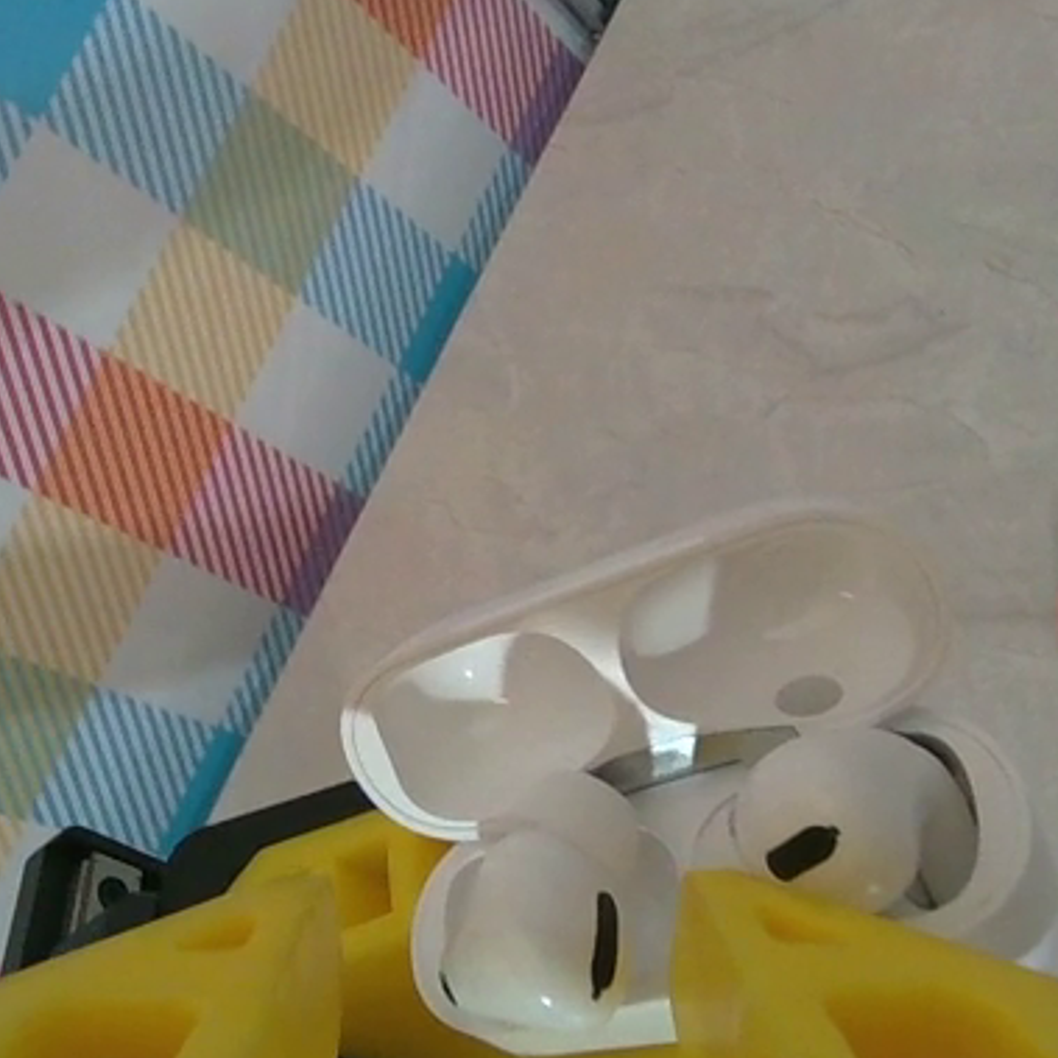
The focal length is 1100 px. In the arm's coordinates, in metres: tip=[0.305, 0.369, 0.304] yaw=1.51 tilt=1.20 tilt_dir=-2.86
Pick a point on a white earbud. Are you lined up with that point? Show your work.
White earbud: at (537, 930)
Where the gripper would land if lowered vertically: (507, 931)
Offset right in the picture ≈ 0.003 m
Offset up in the picture ≈ -0.001 m
Picture right, in the arm's axes = (cos(yaw), sin(yaw)) = (cos(1.51), sin(1.51)) = (0.061, 0.998)
Picture up, in the arm's axes = (-sin(yaw), cos(yaw)) = (-0.998, 0.061)
Move = offset right · picture right + offset up · picture up = 0.003 · (0.061, 0.998) + (-0.001) · (-0.998, 0.061) = (0.001, 0.003) m
Goal = tip + move = (0.305, 0.369) + (0.001, 0.003) = (0.306, 0.372) m
Length of the move = √(0.001² + 0.003²) = 0.003 m
Lined up (within 0.02 m)? 0.003 < 0.02, so yes
